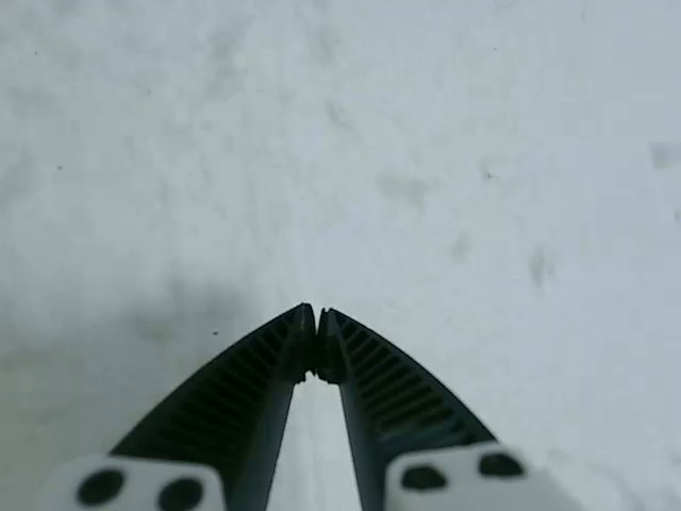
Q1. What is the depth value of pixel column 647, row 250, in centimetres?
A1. Around 18.0 cm

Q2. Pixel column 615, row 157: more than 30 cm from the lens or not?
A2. No

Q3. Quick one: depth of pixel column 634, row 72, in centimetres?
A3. Around 19.2 cm

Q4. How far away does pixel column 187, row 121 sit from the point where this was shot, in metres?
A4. Around 0.134 m

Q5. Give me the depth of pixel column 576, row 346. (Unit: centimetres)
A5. Around 16.4 cm

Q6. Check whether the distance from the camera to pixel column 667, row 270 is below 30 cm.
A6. Yes

